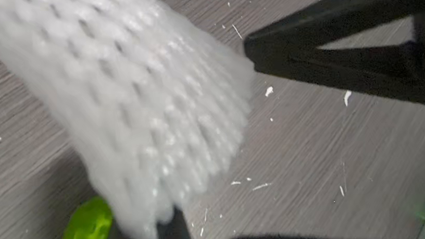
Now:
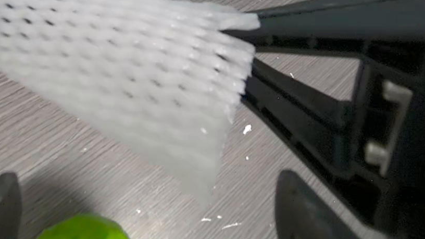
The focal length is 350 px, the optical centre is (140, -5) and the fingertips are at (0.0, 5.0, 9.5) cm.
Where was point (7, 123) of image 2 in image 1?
[30, 107]
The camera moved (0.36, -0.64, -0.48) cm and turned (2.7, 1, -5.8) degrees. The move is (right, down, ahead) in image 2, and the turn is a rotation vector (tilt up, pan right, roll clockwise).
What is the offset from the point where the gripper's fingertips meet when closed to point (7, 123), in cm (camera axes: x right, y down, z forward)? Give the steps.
Match in image 1: (30, 107)
Lens distortion: small
Without the rotation = (30, 107) rotated by (-2.7, -1, 5.8) degrees = (10, 114)
Parallax in y = 114 − 123 = -9 px, too small to triangulate
Depth by eye ≈ 22.3 cm
Right of the camera ≈ -8.5 cm
Down from the camera ≈ 7.7 cm
Offset = (right, down, depth) − fingertips = (-8.5, 7.7, 22.3) − (0.0, 5.0, 9.5) = (-8.5, 2.7, 12.8) cm
Between the fingers? no
